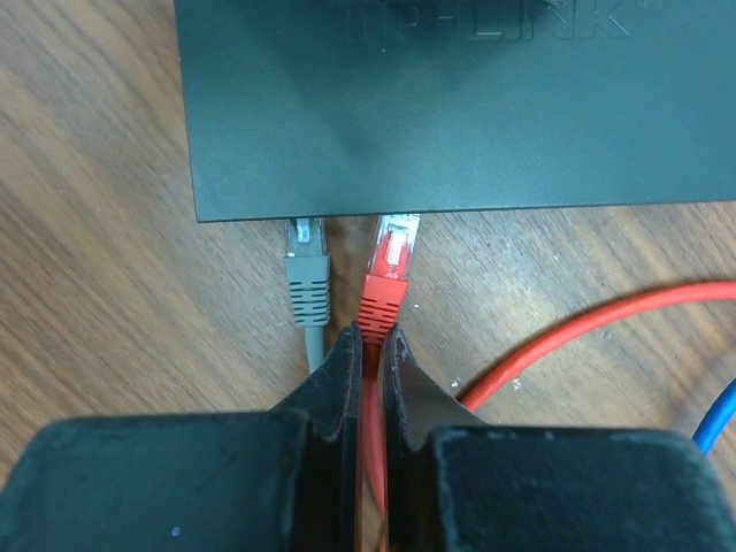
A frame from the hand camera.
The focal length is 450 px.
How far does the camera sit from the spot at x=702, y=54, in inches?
About 4.6 inches.
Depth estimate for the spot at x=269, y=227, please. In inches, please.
About 5.9 inches.
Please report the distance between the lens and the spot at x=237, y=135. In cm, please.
About 11.8 centimetres.
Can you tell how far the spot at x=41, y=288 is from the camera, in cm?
About 15.0 centimetres.
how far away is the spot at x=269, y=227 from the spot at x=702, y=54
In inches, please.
About 5.2 inches.
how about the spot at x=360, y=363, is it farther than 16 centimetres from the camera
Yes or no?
No.
